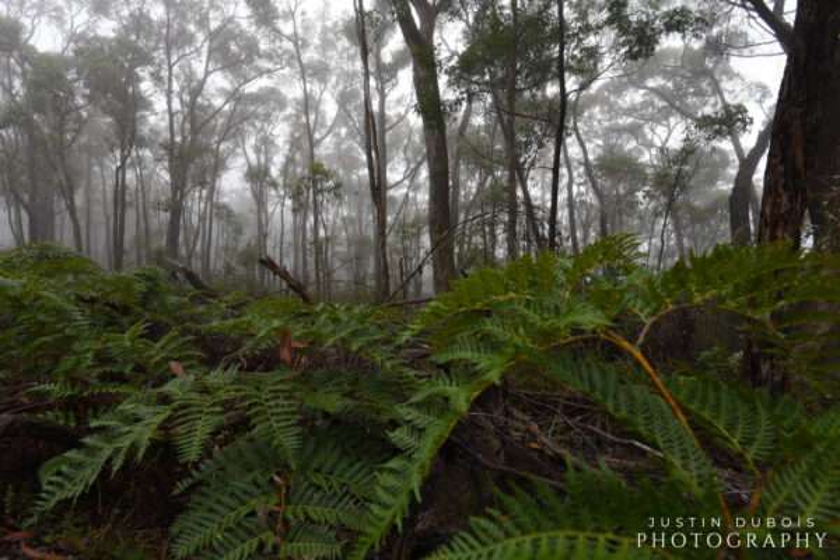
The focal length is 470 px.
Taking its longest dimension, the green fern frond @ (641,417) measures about 0.459 metres.
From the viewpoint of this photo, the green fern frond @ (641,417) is 1.051 metres away.
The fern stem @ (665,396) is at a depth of 1.107 metres.
